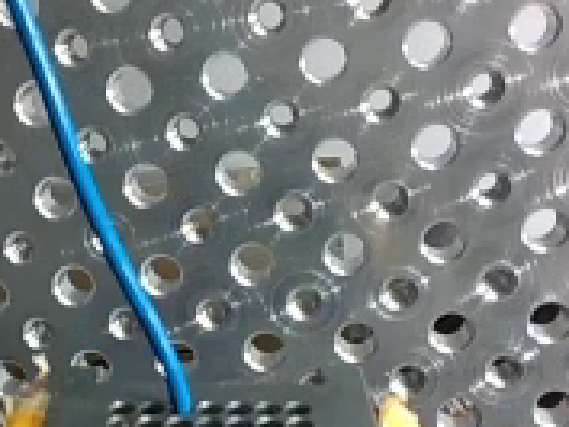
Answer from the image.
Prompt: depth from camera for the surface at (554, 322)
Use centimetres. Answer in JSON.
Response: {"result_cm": 20.9}

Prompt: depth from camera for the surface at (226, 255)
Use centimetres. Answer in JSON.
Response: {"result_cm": 20.8}

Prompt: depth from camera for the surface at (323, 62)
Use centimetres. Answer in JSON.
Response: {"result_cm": 19.8}

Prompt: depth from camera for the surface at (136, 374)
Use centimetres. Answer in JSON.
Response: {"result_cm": 21.4}

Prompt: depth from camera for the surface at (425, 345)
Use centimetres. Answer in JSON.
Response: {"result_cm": 21.0}

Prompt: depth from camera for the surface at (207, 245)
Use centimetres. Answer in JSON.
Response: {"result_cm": 20.7}

